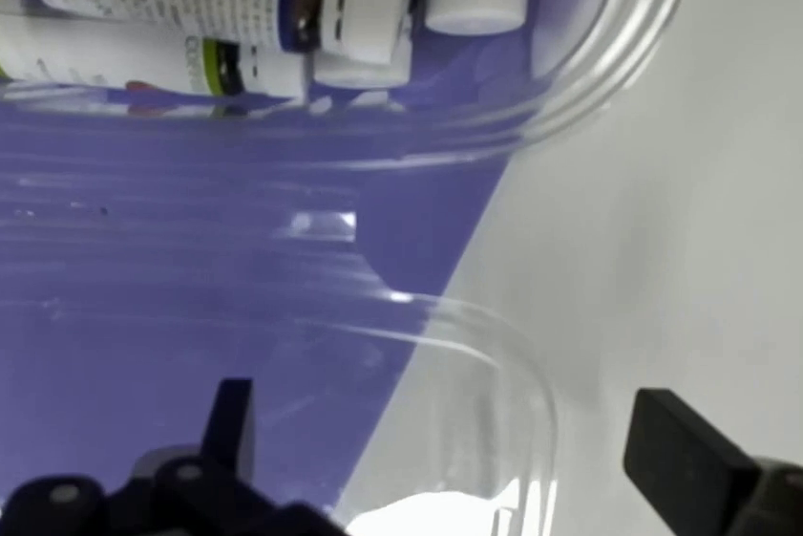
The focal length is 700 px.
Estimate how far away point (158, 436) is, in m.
0.20
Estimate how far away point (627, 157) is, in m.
0.17
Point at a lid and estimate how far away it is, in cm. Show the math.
Pixel: (375, 19)
Endpoints: (321, 13), (401, 24)
Apparent size = √((401 − 321)² + (24 − 13)²) = 81 px
True size ≈ 1.6 cm
Distance from the camera = focal length × true size ÷ apparent size = 700 × 1.6 ÷ 81 = 13.8 cm
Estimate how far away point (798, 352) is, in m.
0.18
